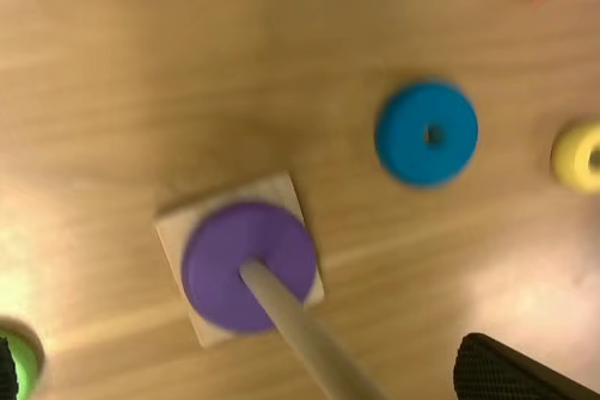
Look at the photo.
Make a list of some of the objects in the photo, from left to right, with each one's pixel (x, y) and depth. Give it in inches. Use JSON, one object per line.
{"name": "purple ring", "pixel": [236, 234], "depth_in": 10.0}
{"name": "blue ring", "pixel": [426, 136], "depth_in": 12.0}

